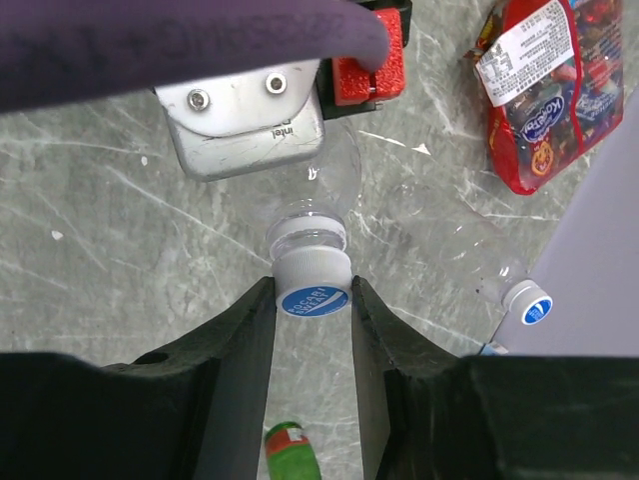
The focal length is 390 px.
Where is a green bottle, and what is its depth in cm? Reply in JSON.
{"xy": [292, 460], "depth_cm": 52.7}
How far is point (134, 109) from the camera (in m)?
0.34
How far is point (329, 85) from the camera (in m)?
0.10
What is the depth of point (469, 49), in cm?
41.9
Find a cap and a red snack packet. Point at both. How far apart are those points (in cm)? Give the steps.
Cap: pixel (526, 300), depth: about 30.6 cm
Red snack packet: pixel (546, 55), depth: about 38.5 cm
Gap across the image: about 23.8 cm
Depth gap = 38.5 - 30.6 = 7.9 cm
Straight-line distance = sqrt(gap across the image^2 + depth gap^2) = sqrt(23.8^2 + 7.9^2) = 25.1 cm
